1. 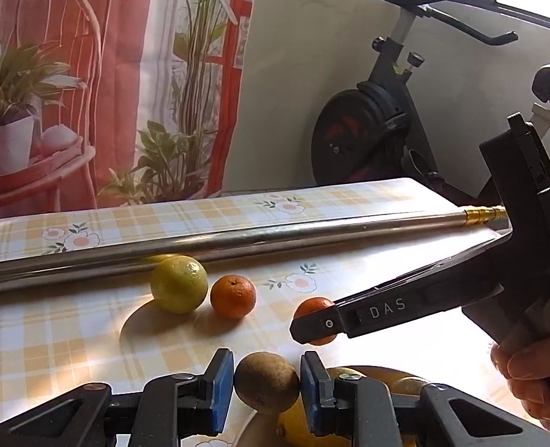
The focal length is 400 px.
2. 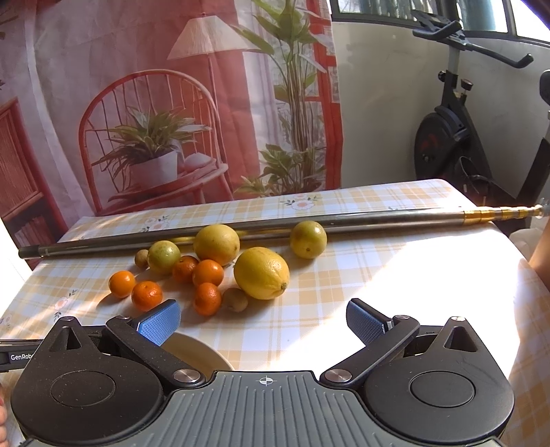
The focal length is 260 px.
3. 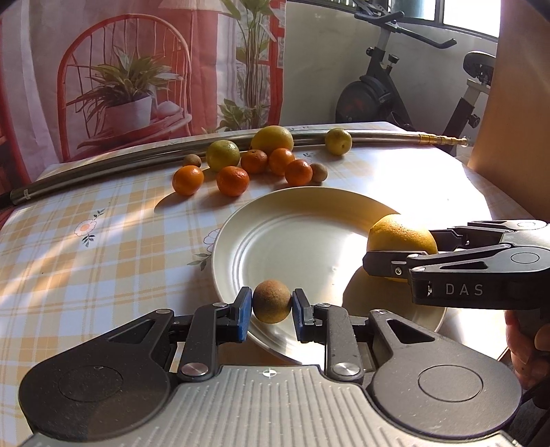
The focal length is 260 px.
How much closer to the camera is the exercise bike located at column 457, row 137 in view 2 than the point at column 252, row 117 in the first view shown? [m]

0.772 meters.

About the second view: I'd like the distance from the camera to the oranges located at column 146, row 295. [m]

0.274 meters.

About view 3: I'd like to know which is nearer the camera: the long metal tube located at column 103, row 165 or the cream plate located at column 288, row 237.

The cream plate.

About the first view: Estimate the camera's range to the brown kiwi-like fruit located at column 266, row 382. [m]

0.129 meters.

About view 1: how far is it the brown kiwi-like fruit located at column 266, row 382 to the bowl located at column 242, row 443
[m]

0.098 meters.

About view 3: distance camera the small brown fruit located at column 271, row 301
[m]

0.136 meters.

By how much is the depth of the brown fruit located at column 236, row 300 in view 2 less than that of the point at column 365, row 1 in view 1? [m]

1.207 meters.

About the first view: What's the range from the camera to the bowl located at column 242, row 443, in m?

0.198 meters.

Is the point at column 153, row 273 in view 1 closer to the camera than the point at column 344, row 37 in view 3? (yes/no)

Yes.

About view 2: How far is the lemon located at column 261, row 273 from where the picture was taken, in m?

0.256 meters.

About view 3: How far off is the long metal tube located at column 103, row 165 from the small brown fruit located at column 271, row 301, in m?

0.353 meters.

